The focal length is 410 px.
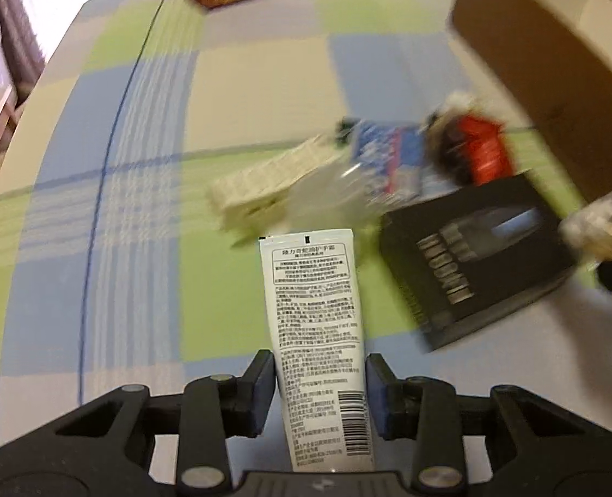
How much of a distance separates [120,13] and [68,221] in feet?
1.248

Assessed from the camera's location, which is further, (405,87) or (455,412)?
(405,87)

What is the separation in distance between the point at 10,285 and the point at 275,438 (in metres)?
0.235

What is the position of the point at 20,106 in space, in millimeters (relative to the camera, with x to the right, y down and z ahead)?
(-1074, -542, 1182)

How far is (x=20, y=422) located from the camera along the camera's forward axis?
0.203m

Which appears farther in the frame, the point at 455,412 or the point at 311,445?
the point at 311,445

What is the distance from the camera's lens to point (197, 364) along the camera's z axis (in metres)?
0.232

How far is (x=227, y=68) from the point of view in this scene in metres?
0.388

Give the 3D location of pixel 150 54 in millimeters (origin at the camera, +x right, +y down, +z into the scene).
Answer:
(-182, -226, 409)

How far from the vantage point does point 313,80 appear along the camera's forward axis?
376 mm

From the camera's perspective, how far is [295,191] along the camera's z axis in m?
0.213

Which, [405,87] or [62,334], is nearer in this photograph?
[62,334]

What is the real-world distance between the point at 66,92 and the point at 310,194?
0.354 m

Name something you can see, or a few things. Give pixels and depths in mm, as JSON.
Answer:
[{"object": "bag", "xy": [597, 225], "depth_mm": 173}, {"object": "white tube", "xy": [317, 317], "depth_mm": 162}]

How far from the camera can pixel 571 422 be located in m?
0.068

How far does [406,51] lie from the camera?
0.411m

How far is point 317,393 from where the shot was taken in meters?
0.150

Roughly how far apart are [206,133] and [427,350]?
9.86 inches
